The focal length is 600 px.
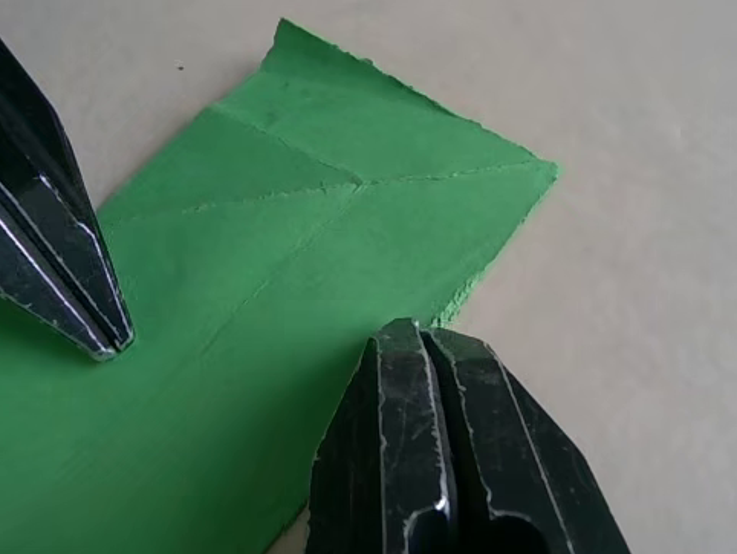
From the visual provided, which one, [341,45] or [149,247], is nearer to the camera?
[149,247]

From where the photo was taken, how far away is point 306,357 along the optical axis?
10.3 cm

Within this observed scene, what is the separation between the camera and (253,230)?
0.393 ft

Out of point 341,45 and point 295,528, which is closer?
point 295,528

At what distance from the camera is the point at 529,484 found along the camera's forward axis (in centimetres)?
6.0

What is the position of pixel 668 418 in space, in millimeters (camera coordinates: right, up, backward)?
(53, -25, -104)

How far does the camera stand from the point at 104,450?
9.5 centimetres

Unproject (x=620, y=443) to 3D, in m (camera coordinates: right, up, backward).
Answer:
(0.043, -0.028, -0.101)

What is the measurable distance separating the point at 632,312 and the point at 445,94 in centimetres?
7.2

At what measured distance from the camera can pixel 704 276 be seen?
0.399 ft

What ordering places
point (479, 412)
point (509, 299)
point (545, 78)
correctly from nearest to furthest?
point (479, 412), point (509, 299), point (545, 78)

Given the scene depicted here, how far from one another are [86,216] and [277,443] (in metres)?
0.049

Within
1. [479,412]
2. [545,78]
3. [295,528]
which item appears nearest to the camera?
[479,412]

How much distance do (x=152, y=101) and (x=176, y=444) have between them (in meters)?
0.096

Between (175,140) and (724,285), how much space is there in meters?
0.125

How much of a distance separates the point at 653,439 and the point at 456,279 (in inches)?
1.73

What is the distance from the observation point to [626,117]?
149mm

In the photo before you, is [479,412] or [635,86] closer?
[479,412]

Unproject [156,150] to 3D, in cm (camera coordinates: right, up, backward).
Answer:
(-5.1, 3.0, -14.3)

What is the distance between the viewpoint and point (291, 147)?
132 millimetres

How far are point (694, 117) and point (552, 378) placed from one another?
8.9 cm

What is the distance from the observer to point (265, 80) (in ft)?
0.487

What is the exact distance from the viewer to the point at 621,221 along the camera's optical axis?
0.129m
